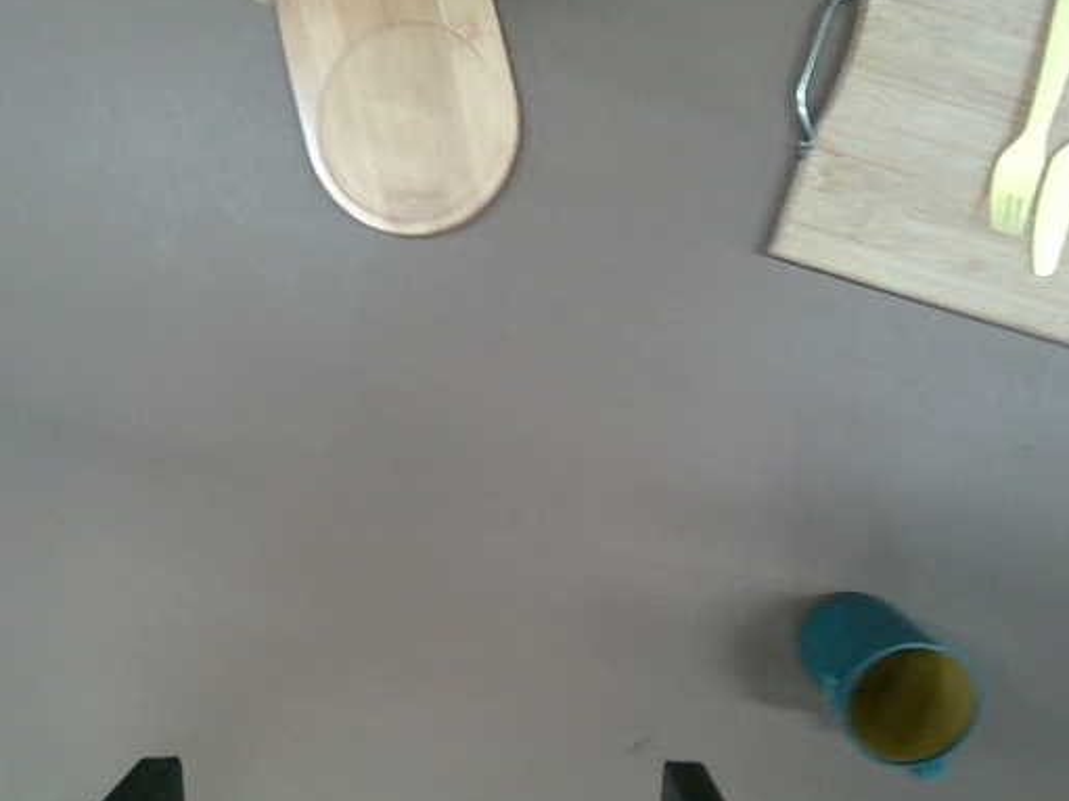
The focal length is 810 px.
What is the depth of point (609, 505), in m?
0.570
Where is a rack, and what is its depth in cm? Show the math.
Location: (400, 120)
Endpoints: (298, 112), (519, 112)
Size in the image = 519 - 298 = 221 px
Actual size: about 14.3 cm
Depth = focal length * actual size / size in the image = 810 * 14.3 / 221 = 52.4 cm
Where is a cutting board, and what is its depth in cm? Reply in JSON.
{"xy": [969, 189], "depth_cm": 49.4}
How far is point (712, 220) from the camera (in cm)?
52.5
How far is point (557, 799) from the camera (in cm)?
62.3
